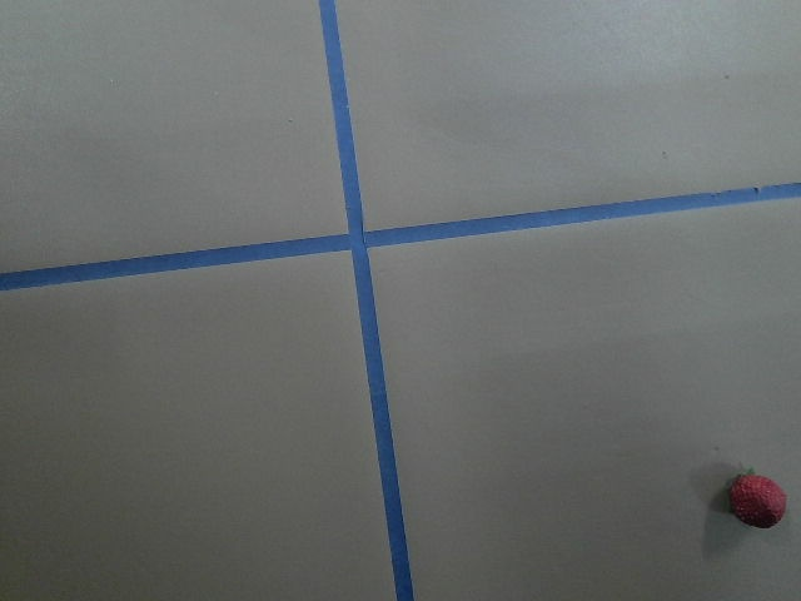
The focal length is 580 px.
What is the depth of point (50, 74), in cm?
34.3
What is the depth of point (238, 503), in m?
0.334
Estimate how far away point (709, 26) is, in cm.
38.6
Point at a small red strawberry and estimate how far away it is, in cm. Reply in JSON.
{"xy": [757, 500], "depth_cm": 34.0}
